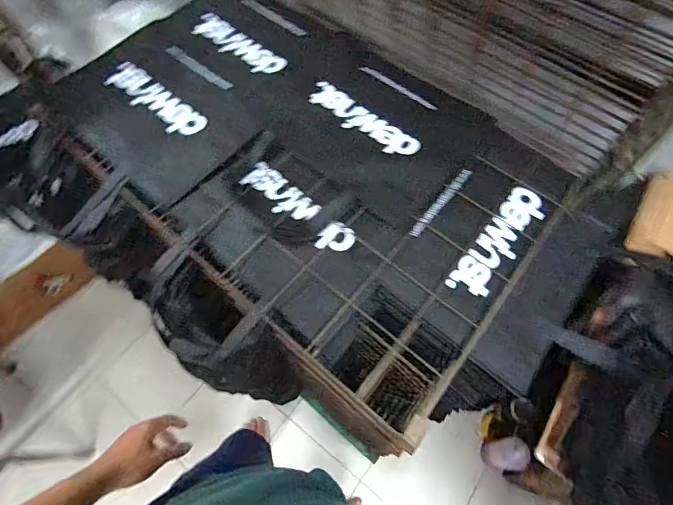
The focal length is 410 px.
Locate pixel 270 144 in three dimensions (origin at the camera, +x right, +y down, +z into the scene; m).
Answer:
(-0.146, -0.240, 0.889)

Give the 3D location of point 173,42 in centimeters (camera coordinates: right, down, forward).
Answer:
(-42.0, -54.5, 103.4)

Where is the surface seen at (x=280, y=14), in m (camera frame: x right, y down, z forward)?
(-0.154, -0.656, 1.087)

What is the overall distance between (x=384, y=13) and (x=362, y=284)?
677 mm

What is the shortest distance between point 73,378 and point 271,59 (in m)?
1.43

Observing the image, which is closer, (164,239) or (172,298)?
(172,298)

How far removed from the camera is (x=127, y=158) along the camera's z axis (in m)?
0.90

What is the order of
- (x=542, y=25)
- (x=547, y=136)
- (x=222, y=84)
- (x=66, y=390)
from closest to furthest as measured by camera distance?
(x=542, y=25), (x=547, y=136), (x=222, y=84), (x=66, y=390)

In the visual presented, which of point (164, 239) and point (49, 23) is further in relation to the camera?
point (49, 23)

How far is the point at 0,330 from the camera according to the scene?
66.88 inches

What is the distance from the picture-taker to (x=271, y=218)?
2.637 feet

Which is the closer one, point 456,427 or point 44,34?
point 456,427

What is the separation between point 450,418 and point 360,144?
1.07 m

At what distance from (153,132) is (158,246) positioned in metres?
0.26

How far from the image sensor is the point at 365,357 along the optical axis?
28.81 inches

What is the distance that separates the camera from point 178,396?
5.411ft

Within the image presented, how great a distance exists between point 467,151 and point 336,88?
0.34m

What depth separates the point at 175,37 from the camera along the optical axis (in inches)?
41.01

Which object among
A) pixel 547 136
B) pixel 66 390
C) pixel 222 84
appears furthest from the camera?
pixel 66 390

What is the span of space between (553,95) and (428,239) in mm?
402

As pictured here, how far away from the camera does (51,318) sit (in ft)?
5.71

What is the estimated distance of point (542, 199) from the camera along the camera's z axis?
0.82 metres

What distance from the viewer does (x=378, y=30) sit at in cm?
97.2
